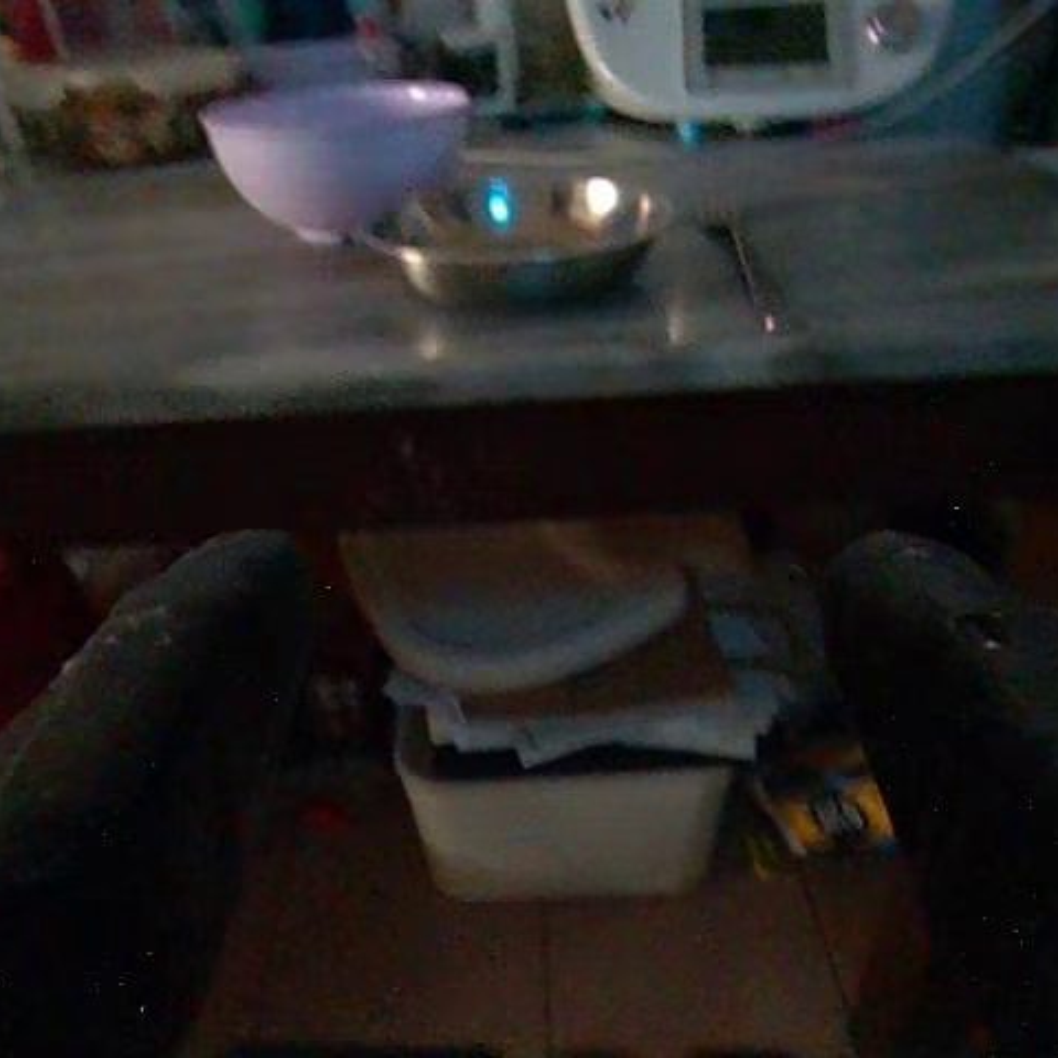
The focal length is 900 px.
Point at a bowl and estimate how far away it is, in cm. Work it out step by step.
Position in the image: (322, 159)
Endpoints: (229, 174), (457, 150)
Span in pixels = sqrt((457 - 229)^2 + (174 - 150)^2) = 229 px
True span ≈ 11.3 cm
Depth = focal length * true span / span in pixels = 900 * 11.3 / 229 = 44.4 cm
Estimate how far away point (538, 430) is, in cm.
35.2
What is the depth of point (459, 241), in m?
0.425
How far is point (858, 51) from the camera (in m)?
0.633
